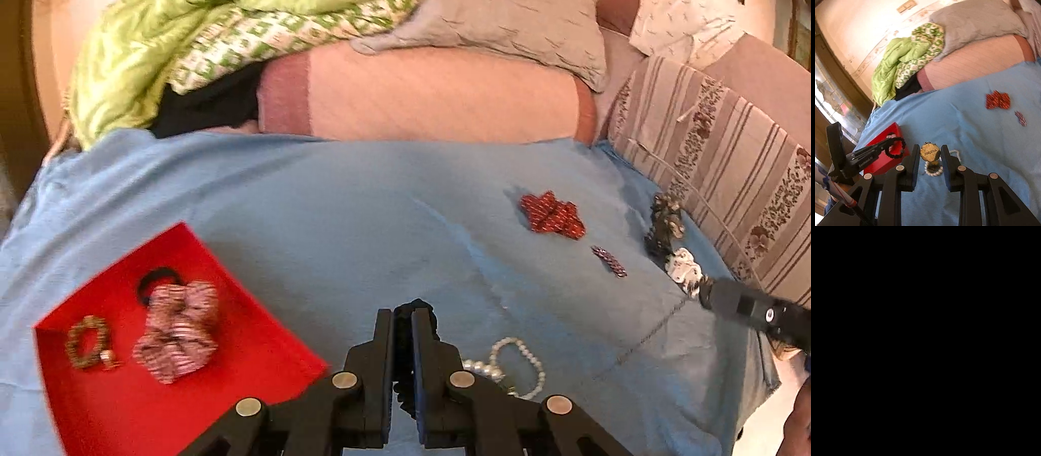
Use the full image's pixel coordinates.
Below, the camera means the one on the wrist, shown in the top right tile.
Prompt: Which is farther from the spot the photo was taken from, the surface at column 867, row 84 or the surface at column 1004, row 47?
Response: surface at column 867, row 84

Prompt: Estimate the true distance between the surface at column 1004, row 47 and the surface at column 867, row 84. Use centimeters. Leave out the unit.
Response: 148.2

Prompt: What distance is the surface at column 956, row 59 from the camera at in centimeters? Leave out the unit.
Response: 54.6

Prompt: Using depth, how far is the surface at column 901, row 116 from the surface at column 862, row 134 in centimeters? Leave out the unit.
Response: 43.9

